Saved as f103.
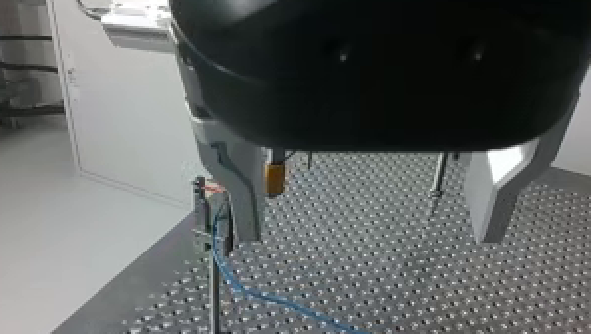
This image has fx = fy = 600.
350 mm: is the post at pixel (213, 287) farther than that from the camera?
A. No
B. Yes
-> B
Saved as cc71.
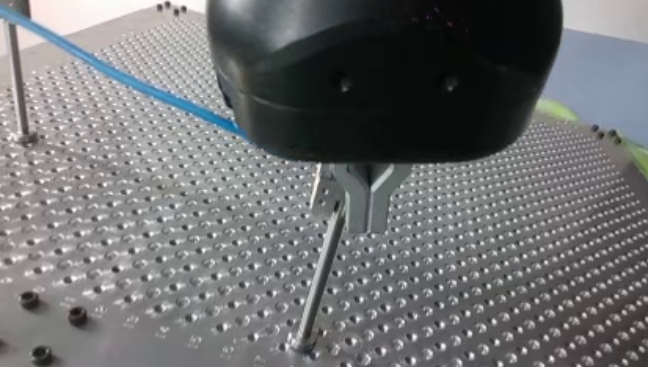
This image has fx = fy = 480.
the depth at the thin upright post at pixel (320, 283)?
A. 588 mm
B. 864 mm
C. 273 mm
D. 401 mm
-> C
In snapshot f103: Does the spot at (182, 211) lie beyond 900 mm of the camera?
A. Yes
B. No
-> A
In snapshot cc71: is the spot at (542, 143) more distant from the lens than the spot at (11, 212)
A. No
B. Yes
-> B
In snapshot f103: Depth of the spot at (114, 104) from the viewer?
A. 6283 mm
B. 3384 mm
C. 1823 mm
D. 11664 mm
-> C
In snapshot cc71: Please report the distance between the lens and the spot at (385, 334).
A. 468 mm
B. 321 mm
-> B
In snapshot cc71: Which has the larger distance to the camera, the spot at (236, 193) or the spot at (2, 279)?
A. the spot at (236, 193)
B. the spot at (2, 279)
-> A
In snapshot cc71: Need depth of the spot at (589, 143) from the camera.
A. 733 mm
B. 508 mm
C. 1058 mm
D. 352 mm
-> A
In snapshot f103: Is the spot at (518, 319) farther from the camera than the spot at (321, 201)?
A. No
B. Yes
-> A
